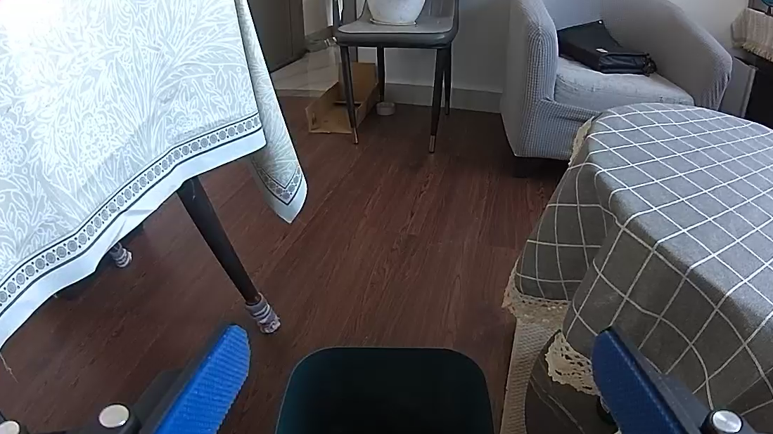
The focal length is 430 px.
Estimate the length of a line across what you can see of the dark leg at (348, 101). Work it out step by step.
True span ≈ 33.7 cm
Edges: (343, 45), (352, 134)
Apparent span = √((352 - 343)² + (134 - 45)²) = 89 px
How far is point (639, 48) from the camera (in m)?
1.379
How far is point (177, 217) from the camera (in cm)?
120.7
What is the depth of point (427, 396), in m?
0.534
